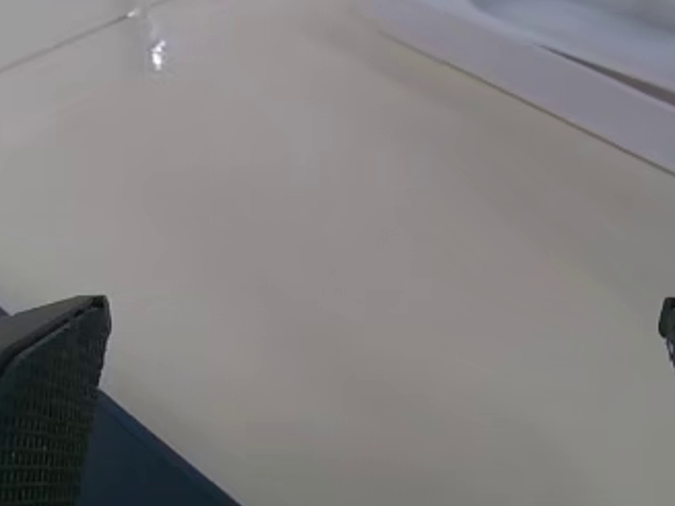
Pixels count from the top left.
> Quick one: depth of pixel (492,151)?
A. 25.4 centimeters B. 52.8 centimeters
A. 25.4 centimeters
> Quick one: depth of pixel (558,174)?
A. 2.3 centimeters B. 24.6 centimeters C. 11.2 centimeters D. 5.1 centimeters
B. 24.6 centimeters
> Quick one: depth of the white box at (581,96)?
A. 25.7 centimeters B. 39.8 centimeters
A. 25.7 centimeters
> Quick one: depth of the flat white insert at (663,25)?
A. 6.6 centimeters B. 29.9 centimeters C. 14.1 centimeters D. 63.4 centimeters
B. 29.9 centimeters
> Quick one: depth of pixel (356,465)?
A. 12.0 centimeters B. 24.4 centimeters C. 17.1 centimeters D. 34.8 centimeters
C. 17.1 centimeters
